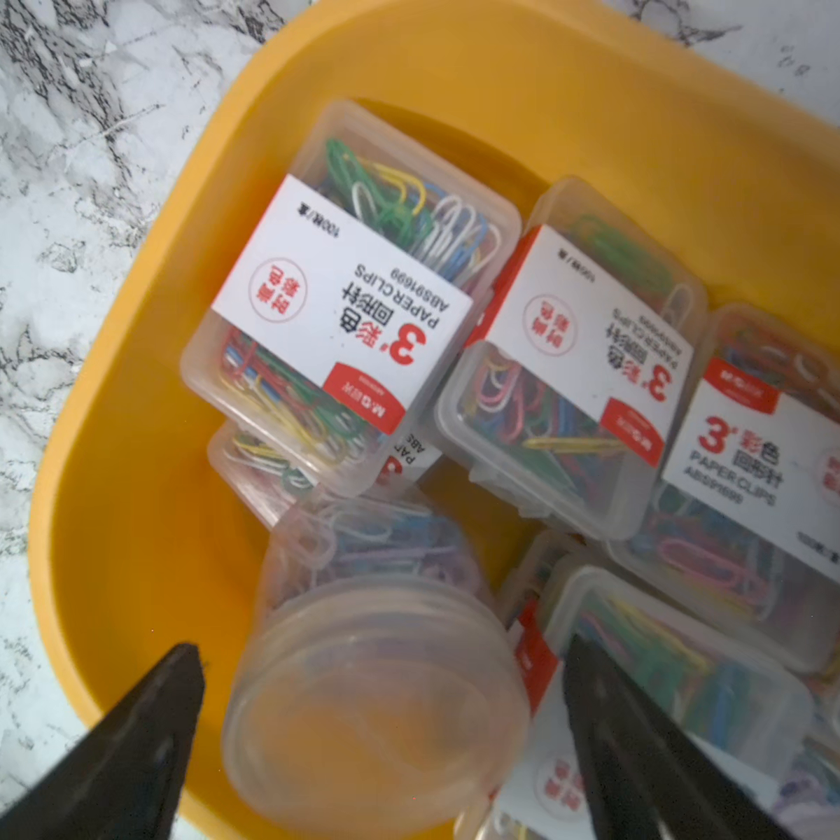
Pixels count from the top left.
For a straight-on approach to the storage box at pixel (136, 509), what lateral and vertical repositioning does the gripper need first? Answer in a sentence. Move 59 mm left and 18 mm up.
How far is the storage box at pixel (136, 509) beyond where the jaws currently end, along the gripper axis? Tell me briefly. Around 27 mm forward.
